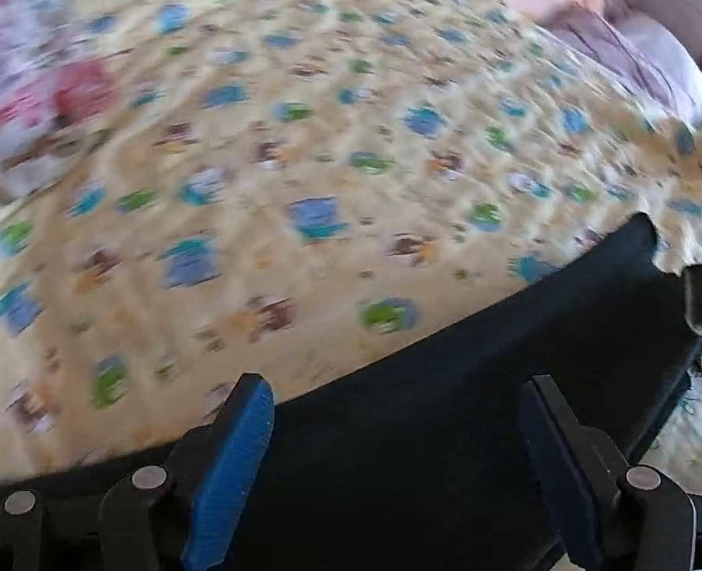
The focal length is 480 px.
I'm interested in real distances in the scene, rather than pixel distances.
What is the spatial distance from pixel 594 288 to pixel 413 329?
103 millimetres

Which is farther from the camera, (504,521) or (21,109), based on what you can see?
(21,109)

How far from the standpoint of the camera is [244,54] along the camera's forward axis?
36.8cm

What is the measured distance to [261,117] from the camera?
0.323 m

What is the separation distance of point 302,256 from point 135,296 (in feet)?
0.307

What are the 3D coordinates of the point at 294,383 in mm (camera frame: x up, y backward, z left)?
(-44, -214, 26)

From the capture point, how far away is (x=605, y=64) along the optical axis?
2.881 ft

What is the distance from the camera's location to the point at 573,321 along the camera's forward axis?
227 mm

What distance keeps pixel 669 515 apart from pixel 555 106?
1.361 feet

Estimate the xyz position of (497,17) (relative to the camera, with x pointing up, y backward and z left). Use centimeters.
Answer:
(34.9, -53.2, -18.6)

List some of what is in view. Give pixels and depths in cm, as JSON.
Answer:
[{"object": "dark pants", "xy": [406, 473], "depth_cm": 18.3}, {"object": "yellow bedspread", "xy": [290, 169], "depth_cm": 29.8}]

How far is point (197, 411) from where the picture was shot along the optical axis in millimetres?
202

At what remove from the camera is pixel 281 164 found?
0.983 feet

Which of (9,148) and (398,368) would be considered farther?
(9,148)

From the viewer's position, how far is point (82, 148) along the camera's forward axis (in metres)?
0.292

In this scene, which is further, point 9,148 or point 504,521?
point 9,148

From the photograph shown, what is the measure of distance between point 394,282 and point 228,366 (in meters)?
0.096

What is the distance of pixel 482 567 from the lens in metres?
0.161
